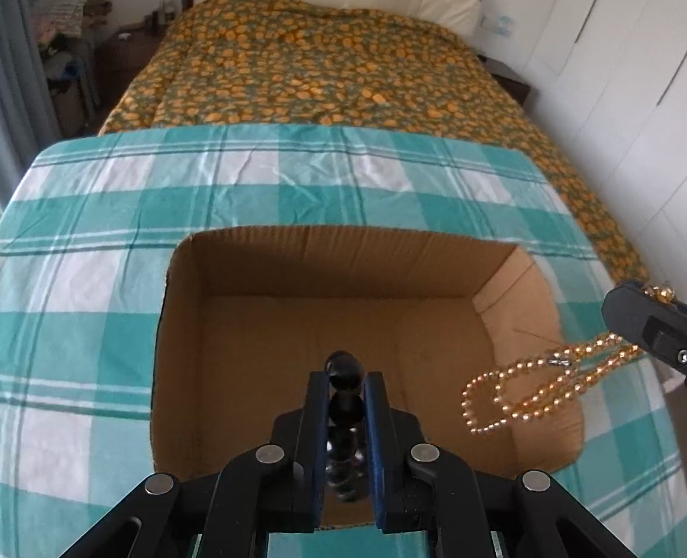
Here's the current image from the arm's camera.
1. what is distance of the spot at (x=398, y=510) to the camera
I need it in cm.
Close to 6.4 centimetres.
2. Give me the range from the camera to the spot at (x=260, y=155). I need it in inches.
Approximately 18.0 inches.
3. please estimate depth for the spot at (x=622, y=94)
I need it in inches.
Roughly 56.2 inches.
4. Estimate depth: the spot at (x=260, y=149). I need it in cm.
Roughly 46.5 centimetres from the viewpoint.
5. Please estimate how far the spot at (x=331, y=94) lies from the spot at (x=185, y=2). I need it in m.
Approximately 1.257 metres.
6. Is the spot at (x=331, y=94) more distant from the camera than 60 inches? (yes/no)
No
